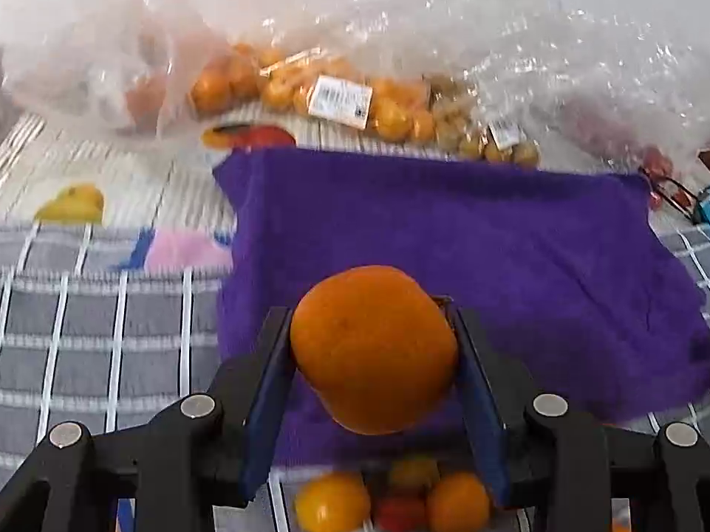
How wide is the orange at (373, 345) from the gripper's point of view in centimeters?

3.5 cm wide.

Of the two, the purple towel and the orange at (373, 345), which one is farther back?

That's the purple towel.

